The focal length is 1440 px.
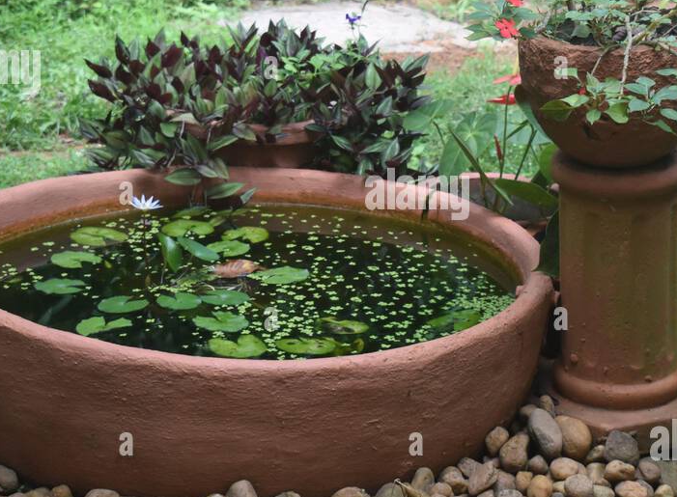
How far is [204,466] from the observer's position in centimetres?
329

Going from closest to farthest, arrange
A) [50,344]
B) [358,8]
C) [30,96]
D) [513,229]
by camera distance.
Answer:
1. [50,344]
2. [513,229]
3. [30,96]
4. [358,8]

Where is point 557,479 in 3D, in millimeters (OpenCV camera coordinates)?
(531, 559, 3460)

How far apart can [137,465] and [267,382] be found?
388 millimetres

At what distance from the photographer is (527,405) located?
11.9 ft

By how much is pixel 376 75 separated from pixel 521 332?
1.37 metres

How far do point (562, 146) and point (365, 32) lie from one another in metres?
4.06

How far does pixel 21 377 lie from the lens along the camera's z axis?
3367 millimetres

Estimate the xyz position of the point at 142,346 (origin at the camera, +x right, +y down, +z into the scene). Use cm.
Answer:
(-50, 25, 369)

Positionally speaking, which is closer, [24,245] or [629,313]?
[629,313]

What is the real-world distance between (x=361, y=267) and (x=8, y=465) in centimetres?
115

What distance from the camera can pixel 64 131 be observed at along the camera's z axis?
20.5ft

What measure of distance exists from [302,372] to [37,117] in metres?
3.43

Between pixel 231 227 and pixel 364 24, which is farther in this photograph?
pixel 364 24

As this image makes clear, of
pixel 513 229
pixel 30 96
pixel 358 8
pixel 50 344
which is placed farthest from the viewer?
pixel 358 8

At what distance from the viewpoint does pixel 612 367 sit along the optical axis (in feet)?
11.8

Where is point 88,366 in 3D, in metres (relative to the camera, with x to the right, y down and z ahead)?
(-0.56, 0.26, 3.25)

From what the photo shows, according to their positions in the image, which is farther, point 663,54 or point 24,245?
point 24,245

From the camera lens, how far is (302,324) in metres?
3.79

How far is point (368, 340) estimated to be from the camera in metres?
3.71

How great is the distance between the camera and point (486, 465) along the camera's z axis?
3458 mm

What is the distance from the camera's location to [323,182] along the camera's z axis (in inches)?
174

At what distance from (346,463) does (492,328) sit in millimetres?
473
